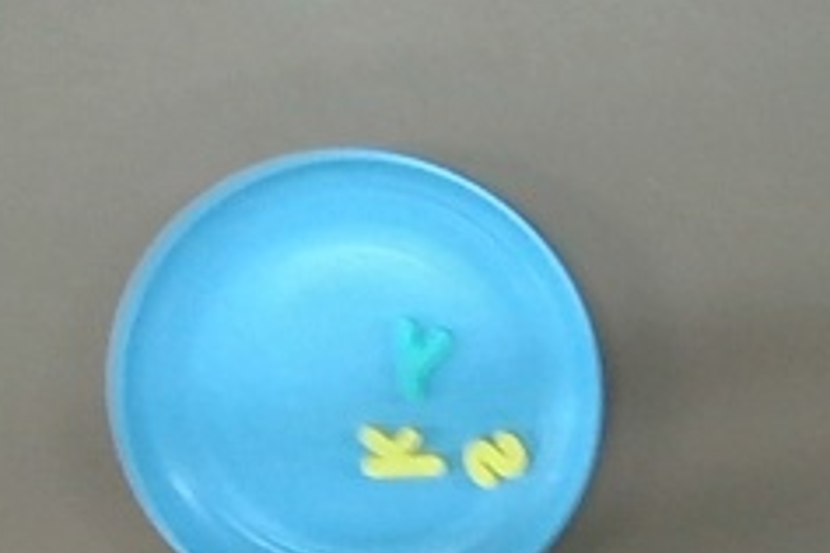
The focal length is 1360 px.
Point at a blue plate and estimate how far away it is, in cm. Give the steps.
Position in the image: (351, 358)
Endpoints: (110, 392), (600, 392)
Size in pixels = 600 − 110 = 490 px
Actual size ≈ 19.7 cm
Distance from the camera = focal length × actual size ÷ size in pixels = 1360 × 19.7 ÷ 490 = 54.7 cm
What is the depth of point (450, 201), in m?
0.536
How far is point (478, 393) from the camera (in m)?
0.557
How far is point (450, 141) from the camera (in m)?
0.549
